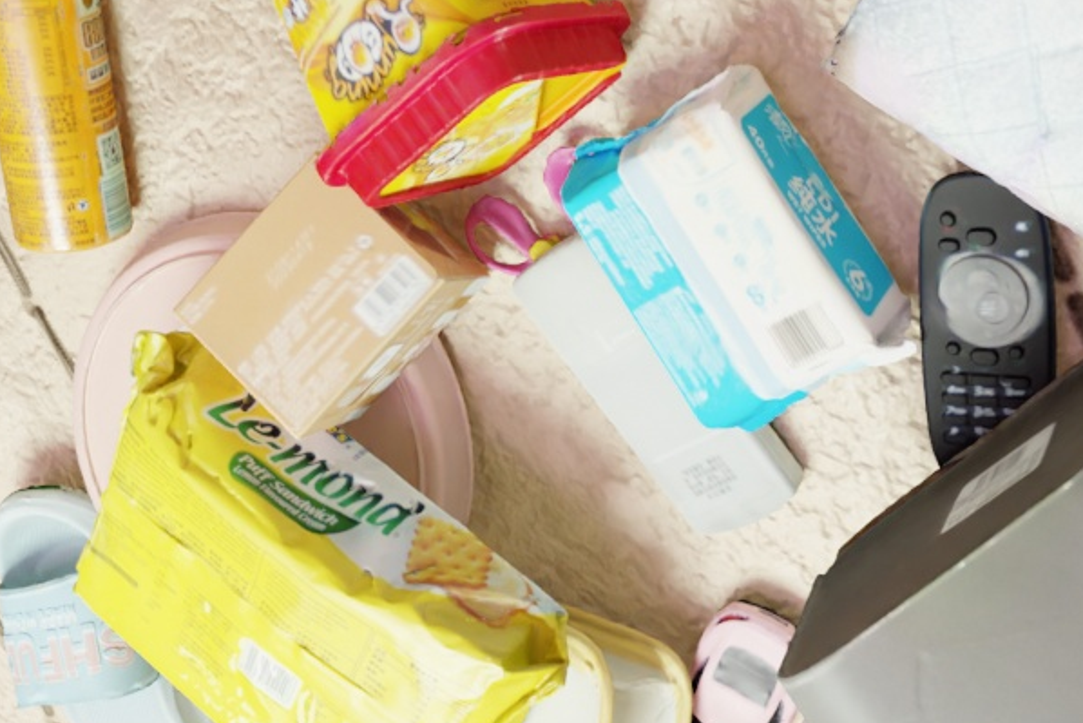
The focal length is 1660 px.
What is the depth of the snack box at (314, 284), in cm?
72.1
